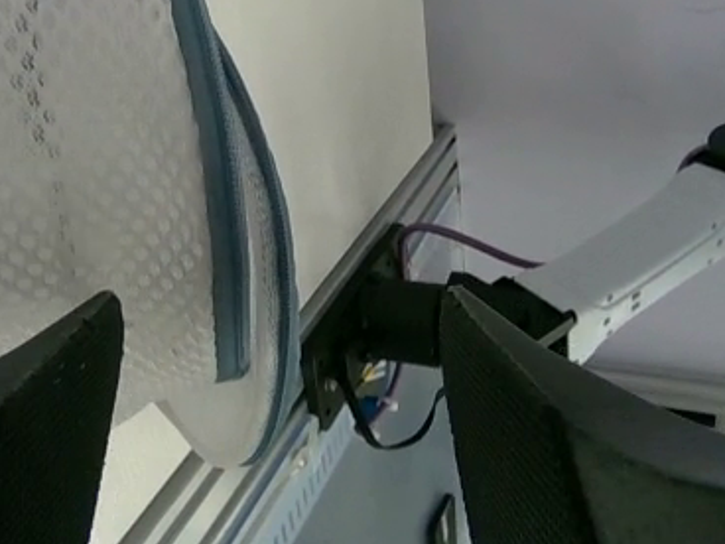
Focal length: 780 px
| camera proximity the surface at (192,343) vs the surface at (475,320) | The surface at (475,320) |
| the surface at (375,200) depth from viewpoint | 631 millimetres |
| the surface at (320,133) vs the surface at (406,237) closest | The surface at (320,133) |
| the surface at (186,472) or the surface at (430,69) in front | The surface at (186,472) |
